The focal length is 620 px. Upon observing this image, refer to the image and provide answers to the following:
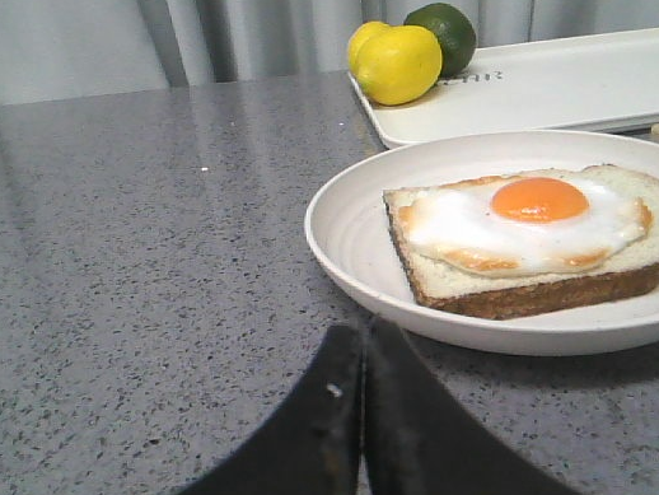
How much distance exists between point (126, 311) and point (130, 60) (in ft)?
1.50

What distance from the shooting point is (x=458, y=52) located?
56.4cm

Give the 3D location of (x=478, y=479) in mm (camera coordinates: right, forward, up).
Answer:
(16, 68, -25)

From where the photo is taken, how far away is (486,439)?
0.256 ft

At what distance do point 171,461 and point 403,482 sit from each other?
154mm

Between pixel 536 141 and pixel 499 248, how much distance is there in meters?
0.13

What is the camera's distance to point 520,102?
1.648 ft

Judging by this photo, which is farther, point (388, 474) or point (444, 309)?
point (444, 309)

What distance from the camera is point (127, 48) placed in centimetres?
66.5

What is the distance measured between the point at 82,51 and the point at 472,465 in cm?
68.9

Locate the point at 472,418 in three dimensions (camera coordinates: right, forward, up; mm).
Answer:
(19, 85, -23)

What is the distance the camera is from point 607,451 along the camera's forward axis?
18.7 centimetres

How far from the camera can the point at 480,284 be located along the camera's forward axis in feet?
0.79

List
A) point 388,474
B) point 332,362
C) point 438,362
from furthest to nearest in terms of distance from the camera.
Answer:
point 438,362 → point 332,362 → point 388,474

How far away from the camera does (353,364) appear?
0.10 metres

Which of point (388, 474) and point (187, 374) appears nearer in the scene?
point (388, 474)

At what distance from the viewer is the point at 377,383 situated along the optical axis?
98 millimetres

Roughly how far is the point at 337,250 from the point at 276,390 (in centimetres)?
8.2

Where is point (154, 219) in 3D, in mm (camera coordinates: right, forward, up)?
(-104, 379, 17)

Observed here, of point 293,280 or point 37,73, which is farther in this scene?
point 37,73

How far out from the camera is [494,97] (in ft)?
1.71

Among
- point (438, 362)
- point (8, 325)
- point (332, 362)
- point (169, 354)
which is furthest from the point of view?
point (8, 325)

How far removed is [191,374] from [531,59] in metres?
0.52
